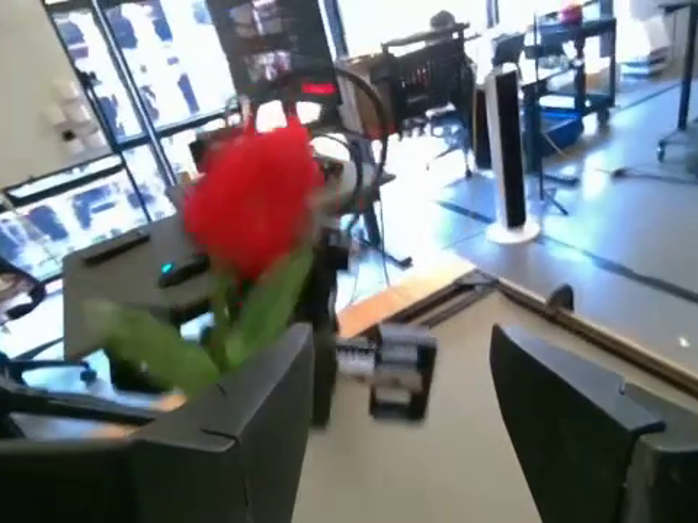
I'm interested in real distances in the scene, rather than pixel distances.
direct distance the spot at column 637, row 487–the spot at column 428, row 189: 3.77 meters
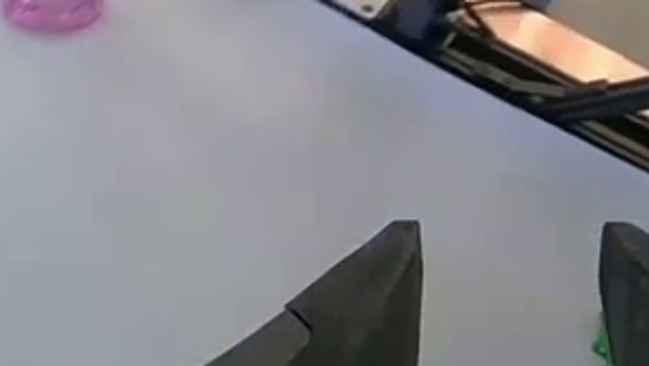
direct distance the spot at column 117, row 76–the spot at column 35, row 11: 0.07 meters
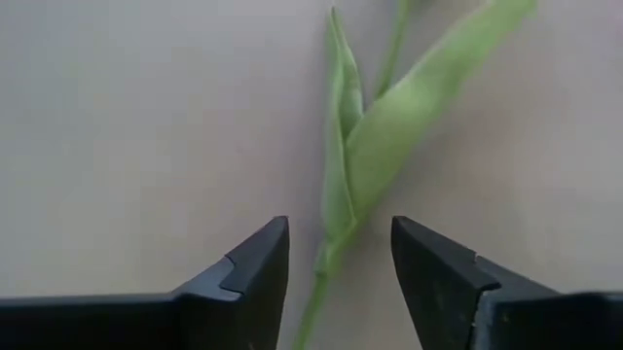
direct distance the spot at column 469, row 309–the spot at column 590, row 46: 0.11 meters
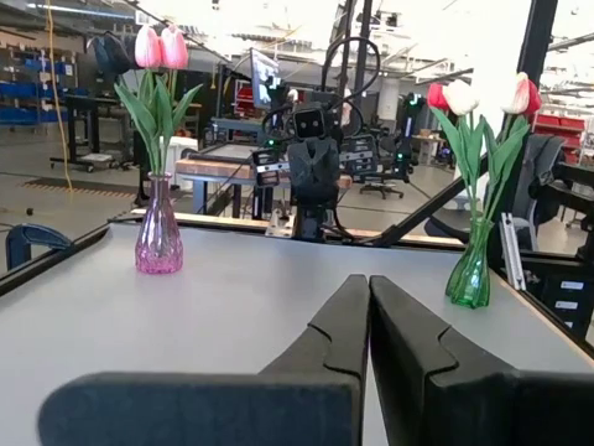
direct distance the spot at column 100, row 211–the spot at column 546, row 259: 3.91 meters
